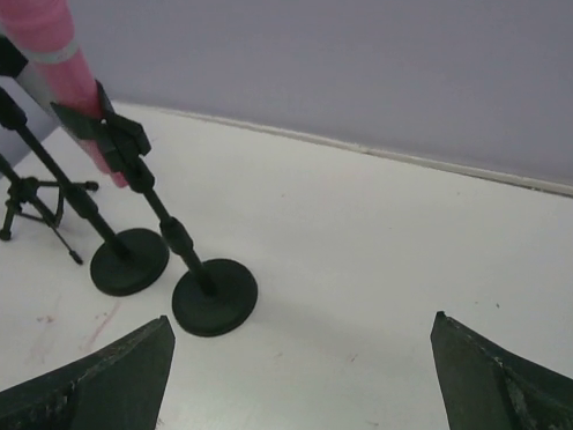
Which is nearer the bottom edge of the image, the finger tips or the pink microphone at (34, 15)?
The finger tips.
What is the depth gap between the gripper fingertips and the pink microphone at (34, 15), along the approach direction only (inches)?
9.0 in.
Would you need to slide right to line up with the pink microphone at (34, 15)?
No.
